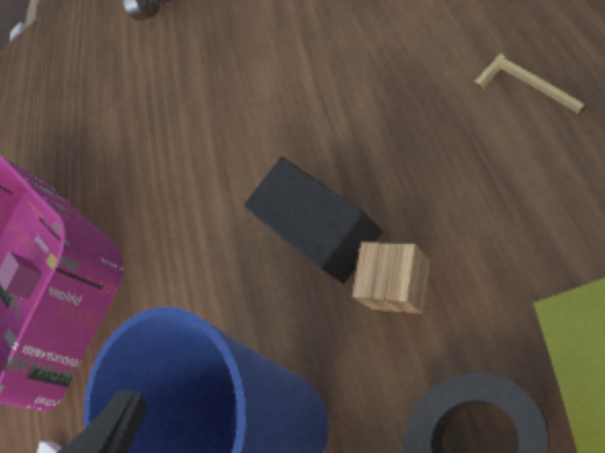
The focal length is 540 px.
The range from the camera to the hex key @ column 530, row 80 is 23.0 cm.
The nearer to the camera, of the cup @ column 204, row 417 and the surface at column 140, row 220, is the cup @ column 204, row 417.
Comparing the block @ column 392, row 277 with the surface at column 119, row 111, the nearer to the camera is the block @ column 392, row 277.
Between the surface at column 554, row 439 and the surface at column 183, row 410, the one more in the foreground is the surface at column 554, row 439.
